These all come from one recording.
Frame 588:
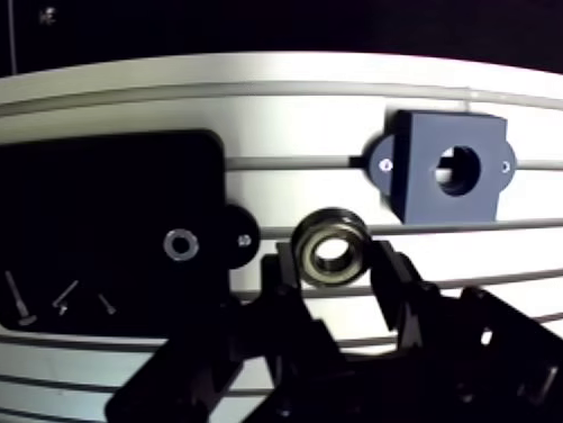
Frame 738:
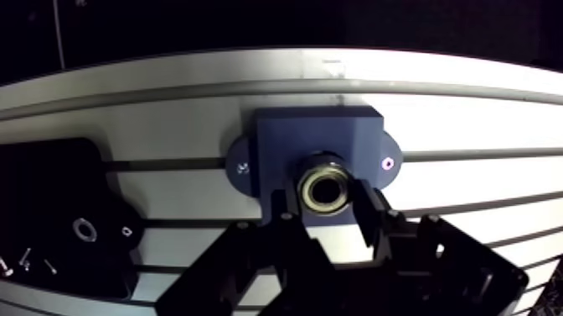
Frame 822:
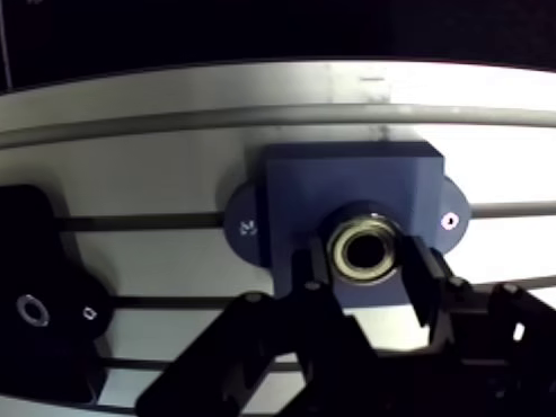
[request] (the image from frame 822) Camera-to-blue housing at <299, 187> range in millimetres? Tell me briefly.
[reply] The depth is 175 millimeters.
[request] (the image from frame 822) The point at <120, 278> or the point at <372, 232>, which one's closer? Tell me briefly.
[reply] The point at <372, 232>, by the look of it.
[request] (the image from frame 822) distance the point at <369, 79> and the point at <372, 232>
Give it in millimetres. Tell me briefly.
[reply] Looks like 67 millimeters.
